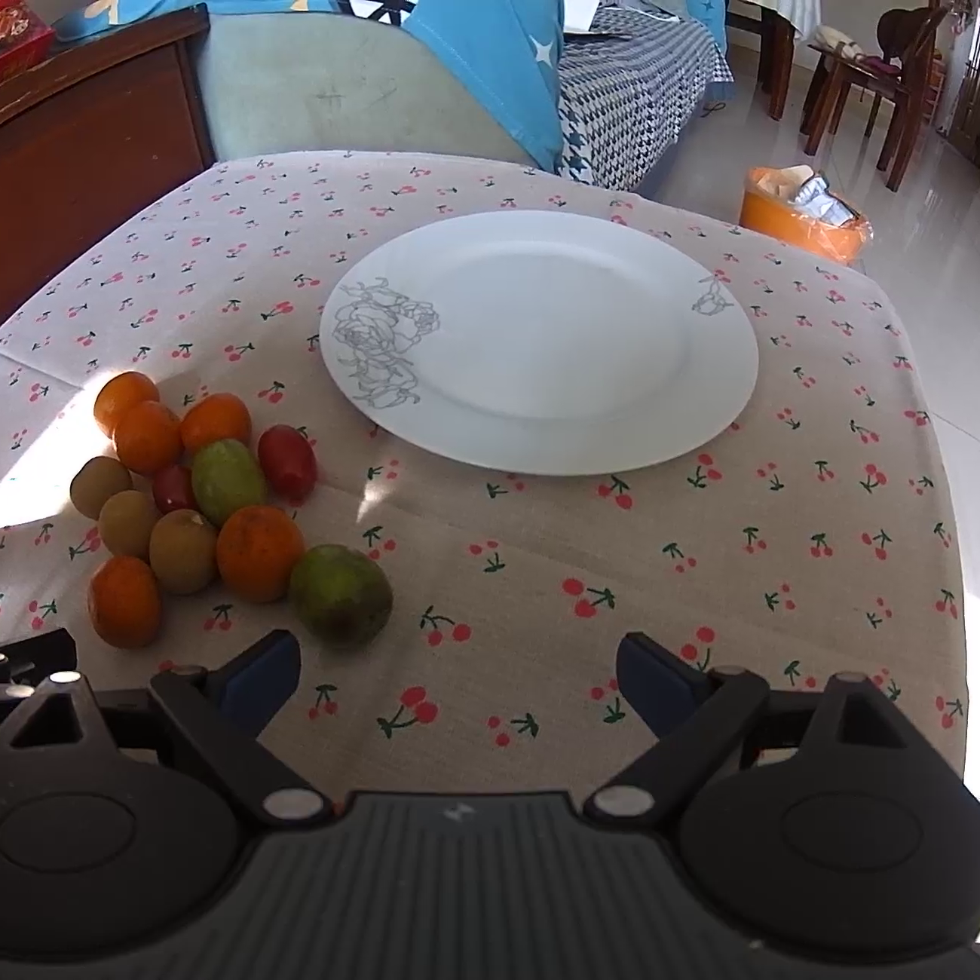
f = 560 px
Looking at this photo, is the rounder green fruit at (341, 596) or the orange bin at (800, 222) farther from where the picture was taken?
The orange bin

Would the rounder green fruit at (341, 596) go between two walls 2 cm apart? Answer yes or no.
No

